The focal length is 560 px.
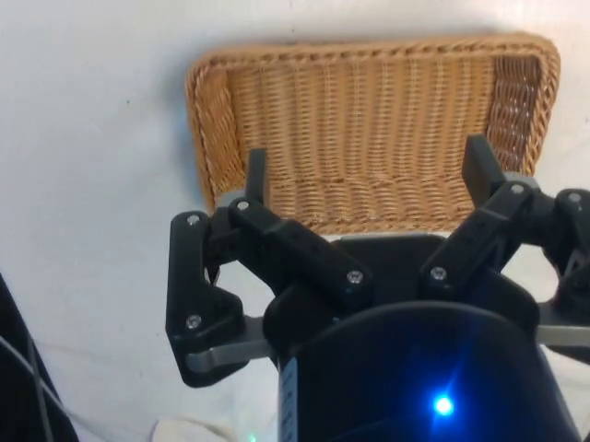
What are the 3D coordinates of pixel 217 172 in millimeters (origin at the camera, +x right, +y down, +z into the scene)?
(-71, -52, 503)

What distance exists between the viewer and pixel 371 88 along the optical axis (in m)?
0.507

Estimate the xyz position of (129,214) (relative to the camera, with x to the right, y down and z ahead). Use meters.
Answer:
(-0.176, -0.018, 0.593)

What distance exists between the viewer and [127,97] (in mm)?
508

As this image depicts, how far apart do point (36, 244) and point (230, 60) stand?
0.333 metres

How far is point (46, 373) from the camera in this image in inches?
29.82

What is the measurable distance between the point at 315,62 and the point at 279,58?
2.8cm

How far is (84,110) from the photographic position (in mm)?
515

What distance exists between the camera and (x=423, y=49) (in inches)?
16.94

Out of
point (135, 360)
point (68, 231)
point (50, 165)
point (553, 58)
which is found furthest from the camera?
point (135, 360)

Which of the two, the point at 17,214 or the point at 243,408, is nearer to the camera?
the point at 17,214

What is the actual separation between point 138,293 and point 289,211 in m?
0.235

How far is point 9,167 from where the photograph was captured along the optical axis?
1.801 feet

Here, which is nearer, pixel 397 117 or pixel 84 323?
pixel 397 117

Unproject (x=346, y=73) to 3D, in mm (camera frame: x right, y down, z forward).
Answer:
(44, -139, 496)

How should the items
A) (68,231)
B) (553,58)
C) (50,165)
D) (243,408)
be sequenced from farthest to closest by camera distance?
(243,408), (68,231), (50,165), (553,58)

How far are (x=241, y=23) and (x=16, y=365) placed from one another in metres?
0.533

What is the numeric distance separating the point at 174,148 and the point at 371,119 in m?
0.190

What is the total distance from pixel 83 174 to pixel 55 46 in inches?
5.09

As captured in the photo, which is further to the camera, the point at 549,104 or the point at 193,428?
the point at 193,428

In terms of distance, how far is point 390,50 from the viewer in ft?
1.403

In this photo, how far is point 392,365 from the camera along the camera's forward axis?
0.109 metres

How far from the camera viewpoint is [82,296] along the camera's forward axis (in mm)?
668
